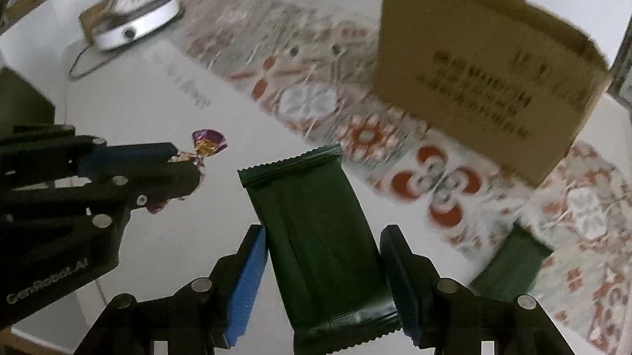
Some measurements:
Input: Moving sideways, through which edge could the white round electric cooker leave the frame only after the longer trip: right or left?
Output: right
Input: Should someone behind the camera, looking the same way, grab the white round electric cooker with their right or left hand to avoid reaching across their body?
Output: left
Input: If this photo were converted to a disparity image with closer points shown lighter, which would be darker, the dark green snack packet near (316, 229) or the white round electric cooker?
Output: the white round electric cooker
